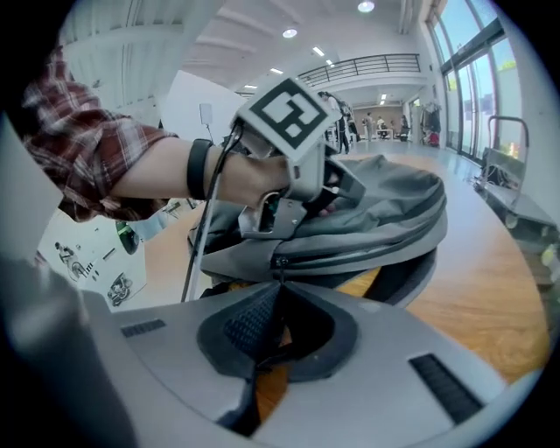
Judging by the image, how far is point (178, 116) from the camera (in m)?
1.945

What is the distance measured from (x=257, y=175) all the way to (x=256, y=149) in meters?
0.046

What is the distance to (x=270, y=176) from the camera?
14.3cm

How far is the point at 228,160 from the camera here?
0.442 ft

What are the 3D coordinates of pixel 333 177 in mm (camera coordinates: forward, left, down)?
(148, -61, -49)

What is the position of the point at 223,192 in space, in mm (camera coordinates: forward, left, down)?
(143, 69, -30)

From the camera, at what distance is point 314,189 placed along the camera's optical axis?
12.8cm

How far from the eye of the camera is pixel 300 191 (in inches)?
5.01

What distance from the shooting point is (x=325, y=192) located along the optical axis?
0.149 meters

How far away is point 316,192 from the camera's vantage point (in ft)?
0.426

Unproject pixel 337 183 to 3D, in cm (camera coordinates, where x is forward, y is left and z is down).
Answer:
(15.1, -6.6, -4.3)

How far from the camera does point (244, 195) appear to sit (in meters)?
0.148

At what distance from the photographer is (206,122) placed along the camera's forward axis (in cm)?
204.3
